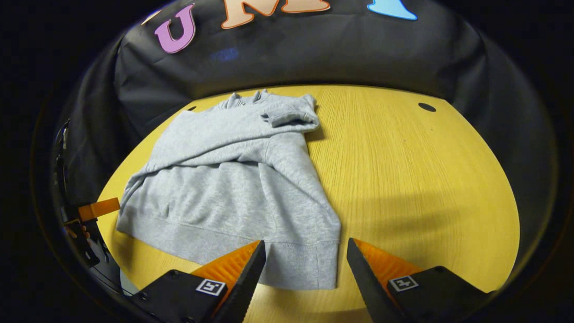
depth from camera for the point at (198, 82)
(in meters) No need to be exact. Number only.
0.59
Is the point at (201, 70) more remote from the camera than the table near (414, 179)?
Yes
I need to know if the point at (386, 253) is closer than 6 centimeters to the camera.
No
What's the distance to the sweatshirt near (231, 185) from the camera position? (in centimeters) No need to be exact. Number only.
23
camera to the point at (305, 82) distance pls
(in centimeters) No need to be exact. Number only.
53
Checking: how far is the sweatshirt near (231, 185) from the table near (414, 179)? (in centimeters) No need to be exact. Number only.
26
